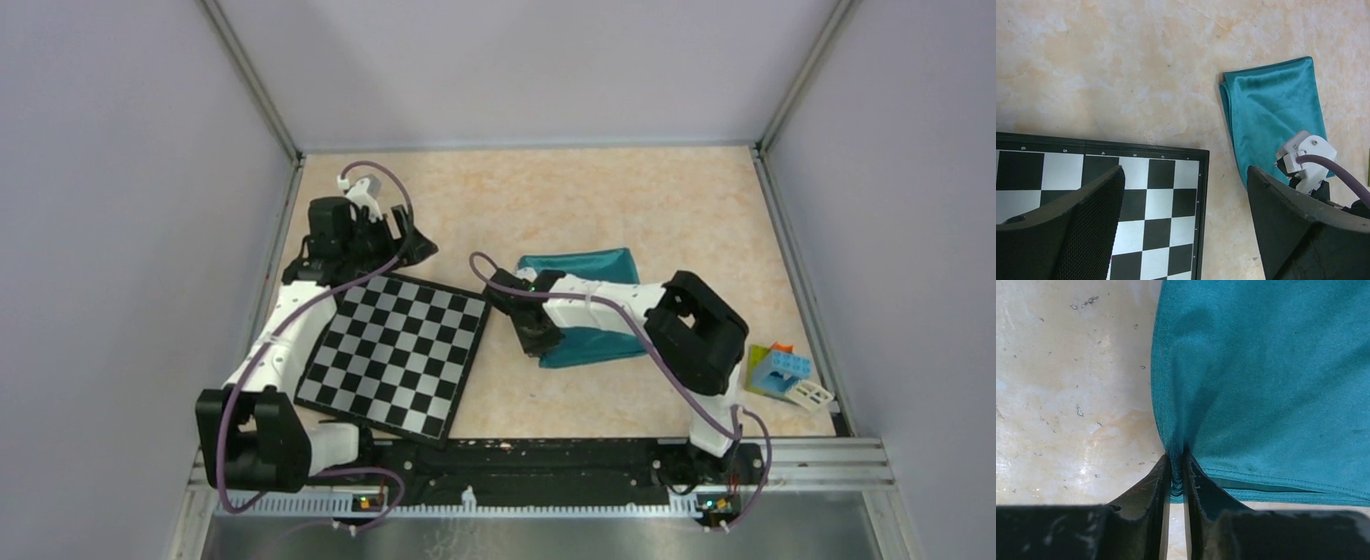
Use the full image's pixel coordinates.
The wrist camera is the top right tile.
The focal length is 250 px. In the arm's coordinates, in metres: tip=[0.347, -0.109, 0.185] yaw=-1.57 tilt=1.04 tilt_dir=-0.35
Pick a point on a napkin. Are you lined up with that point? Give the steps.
Napkin: at (1273, 114)
Where the gripper would land if it went straight down: (1112, 166)
Offset right in the picture ≈ 0.275 m
Offset up in the picture ≈ 0.087 m
Picture right, in the arm's axes = (cos(yaw), sin(yaw)) = (cos(-1.57), sin(-1.57)) = (0.001, -1.000)
Picture up, in the arm's axes = (-sin(yaw), cos(yaw)) = (1.000, 0.001)
Move = offset right * picture right + offset up * picture up = 0.275 * (0.001, -1.000) + 0.087 * (1.000, 0.001) = (0.087, -0.275) m
New position = tip + move = (0.347, -0.109) + (0.087, -0.275) = (0.434, -0.384) m
Length of the move = sqrt(0.087^2 + (-0.275)^2) = 0.288 m
Lined up (within 0.02 m)? 0.288 >= 0.02, so no
